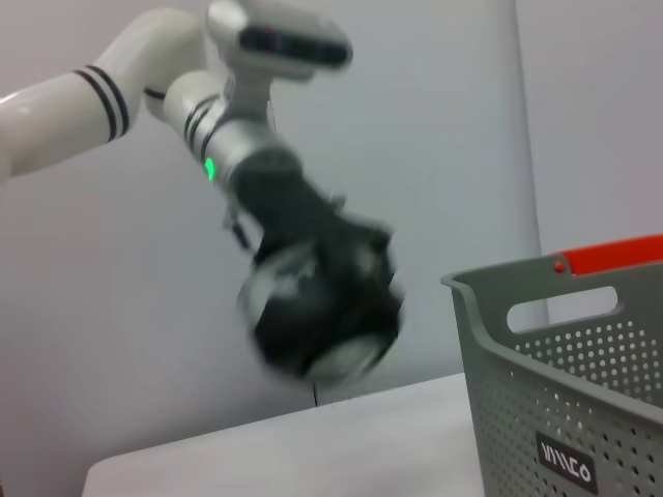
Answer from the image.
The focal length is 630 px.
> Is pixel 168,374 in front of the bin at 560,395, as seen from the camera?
No
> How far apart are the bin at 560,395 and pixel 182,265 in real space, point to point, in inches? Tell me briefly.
Roughly 23.1in in a straight line.
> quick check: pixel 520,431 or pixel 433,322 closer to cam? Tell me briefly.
Pixel 520,431 is nearer.
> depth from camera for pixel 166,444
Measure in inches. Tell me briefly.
About 30.3in from the camera.
